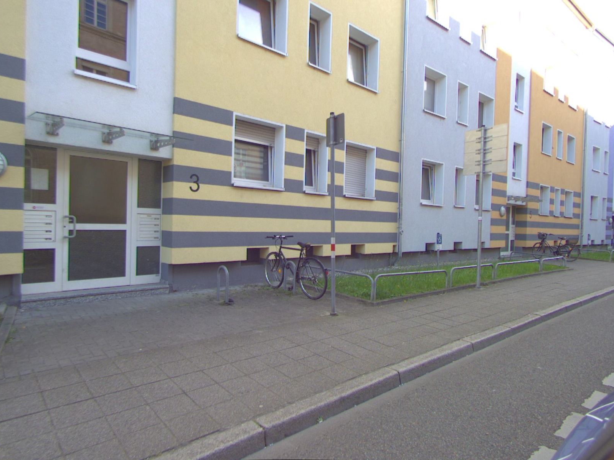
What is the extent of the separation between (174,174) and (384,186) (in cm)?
605

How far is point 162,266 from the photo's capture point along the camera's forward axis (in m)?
6.76

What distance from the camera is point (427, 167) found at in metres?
13.1

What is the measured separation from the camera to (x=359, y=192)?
10252mm

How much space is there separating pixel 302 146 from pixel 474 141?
396cm

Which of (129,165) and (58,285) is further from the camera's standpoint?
(129,165)

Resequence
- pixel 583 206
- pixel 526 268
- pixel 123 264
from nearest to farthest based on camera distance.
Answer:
pixel 123 264 < pixel 526 268 < pixel 583 206

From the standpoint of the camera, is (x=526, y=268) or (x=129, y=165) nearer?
(x=129, y=165)

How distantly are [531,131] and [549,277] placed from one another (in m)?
8.97

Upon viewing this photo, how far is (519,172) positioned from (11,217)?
696 inches

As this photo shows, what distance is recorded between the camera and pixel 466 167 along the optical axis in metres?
9.09

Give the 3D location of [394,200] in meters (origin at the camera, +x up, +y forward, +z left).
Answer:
(0.82, 10.94, -2.49)

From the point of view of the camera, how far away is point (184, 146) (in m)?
6.49

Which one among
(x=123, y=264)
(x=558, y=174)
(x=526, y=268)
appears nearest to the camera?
(x=123, y=264)

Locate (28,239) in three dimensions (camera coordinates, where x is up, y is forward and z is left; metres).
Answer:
(-0.14, 5.38, 4.05)

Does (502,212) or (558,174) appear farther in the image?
(558,174)

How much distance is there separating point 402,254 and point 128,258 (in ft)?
25.5

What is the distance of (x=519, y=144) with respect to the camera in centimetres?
1668

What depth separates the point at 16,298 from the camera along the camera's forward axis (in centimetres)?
509

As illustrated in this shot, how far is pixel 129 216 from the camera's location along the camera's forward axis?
20.8 feet

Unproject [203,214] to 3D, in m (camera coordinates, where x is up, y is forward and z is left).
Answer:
(0.27, 6.83, 1.88)

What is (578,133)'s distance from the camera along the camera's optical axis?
67.6 feet

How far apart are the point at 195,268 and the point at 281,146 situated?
10.2ft
